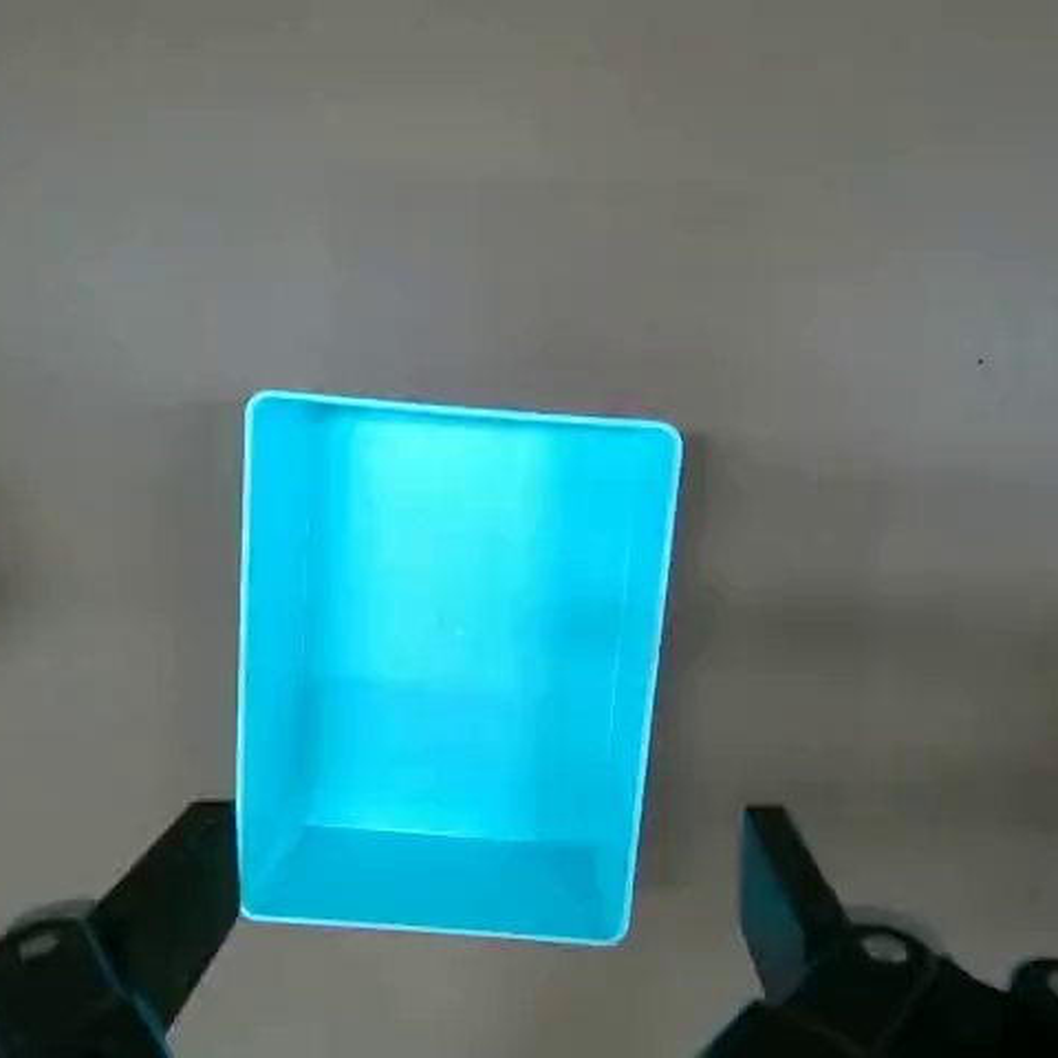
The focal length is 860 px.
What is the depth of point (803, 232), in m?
0.556
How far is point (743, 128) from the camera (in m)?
0.545
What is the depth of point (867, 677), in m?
0.607
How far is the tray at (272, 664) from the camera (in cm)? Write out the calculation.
Physical size ≈ 33.4 cm
Edge pixels: (423, 932), (466, 411)
Apparent size = √((466 − 423)² + (932 − 411)²) = 523 px
Distance = focal length × physical size ÷ apparent size = 860 × 33.4 ÷ 523 = 54.9 cm
